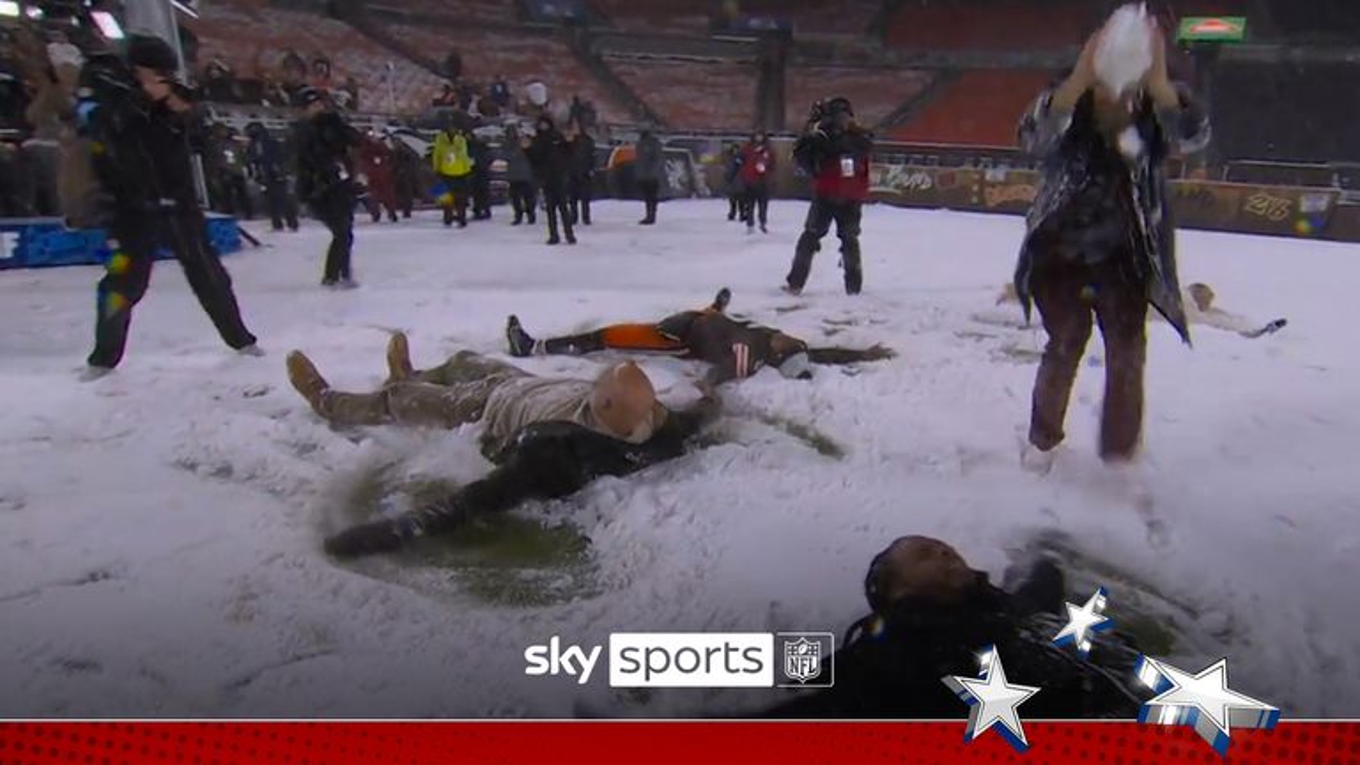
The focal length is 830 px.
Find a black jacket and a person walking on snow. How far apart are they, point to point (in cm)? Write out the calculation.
Black jacket: pixel (532, 477), depth ≈ 357.3 cm
Person walking on snow: pixel (1104, 234), depth ≈ 366.1 cm
Difference across the image ≈ 271.9 cm
Depth difference = 366.1 − 357.3 = 8.8 cm
Total distance = √(difference across the image² + depth difference²) = √(271.9² + 8.8²) = 272.0 cm
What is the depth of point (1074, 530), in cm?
342.9
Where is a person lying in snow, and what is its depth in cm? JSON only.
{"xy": [510, 432], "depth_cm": 377.6}
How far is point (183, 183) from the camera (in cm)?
372.8
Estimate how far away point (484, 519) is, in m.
3.416
